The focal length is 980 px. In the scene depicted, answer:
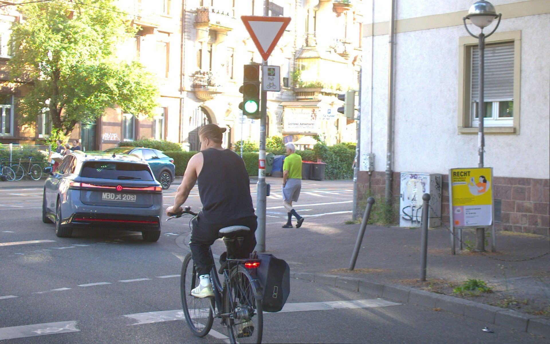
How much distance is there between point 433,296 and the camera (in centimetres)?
1063

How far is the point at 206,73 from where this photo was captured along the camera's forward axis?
58.0 m

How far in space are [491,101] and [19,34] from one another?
1210 inches

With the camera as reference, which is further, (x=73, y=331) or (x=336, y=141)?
(x=336, y=141)

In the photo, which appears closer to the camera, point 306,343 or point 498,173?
point 306,343

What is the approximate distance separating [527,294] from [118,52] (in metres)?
35.7

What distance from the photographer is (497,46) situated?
17989 millimetres

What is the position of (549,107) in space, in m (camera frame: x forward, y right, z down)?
(16.70, 4.71, -1.04)

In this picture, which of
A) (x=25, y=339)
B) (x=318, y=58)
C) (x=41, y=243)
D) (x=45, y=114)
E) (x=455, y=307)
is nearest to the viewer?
(x=25, y=339)

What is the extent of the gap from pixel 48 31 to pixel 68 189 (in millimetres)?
25958

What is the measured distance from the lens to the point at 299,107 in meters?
60.4

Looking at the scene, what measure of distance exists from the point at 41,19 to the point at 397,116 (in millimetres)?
26185

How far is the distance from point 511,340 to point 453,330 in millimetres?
598

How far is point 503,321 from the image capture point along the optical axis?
31.0ft

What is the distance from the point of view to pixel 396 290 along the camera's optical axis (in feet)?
37.0

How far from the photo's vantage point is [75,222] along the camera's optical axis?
645 inches

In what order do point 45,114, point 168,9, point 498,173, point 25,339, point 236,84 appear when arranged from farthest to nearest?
point 236,84
point 168,9
point 45,114
point 498,173
point 25,339

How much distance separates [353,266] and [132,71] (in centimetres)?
3028

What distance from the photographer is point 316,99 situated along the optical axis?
6692cm

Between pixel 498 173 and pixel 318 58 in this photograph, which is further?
pixel 318 58

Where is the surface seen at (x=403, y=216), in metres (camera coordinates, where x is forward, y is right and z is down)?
(19.52, 2.60, 0.95)

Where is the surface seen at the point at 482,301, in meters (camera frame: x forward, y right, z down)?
(10.34, 2.21, 1.39)

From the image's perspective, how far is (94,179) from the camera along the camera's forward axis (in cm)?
1656
